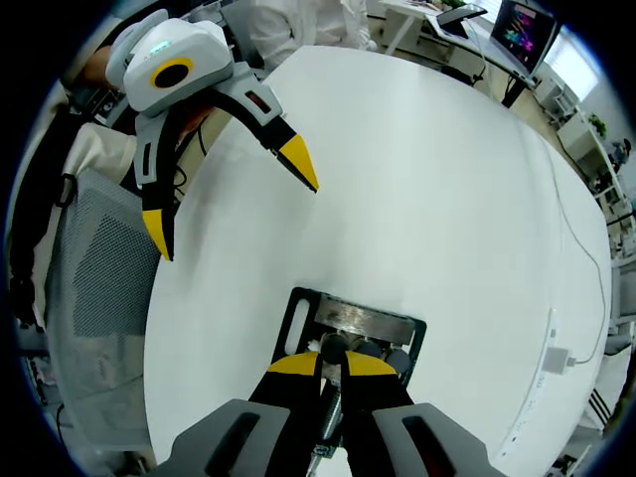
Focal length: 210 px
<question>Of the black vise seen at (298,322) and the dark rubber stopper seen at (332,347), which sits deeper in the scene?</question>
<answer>black vise</answer>
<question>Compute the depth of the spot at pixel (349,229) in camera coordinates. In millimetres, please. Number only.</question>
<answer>211</answer>
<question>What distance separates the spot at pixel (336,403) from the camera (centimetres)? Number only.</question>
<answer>14.3</answer>
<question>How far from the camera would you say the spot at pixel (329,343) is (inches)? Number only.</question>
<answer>4.8</answer>
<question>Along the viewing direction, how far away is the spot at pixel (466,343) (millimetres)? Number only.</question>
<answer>184</answer>
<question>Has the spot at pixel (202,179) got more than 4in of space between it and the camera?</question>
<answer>yes</answer>
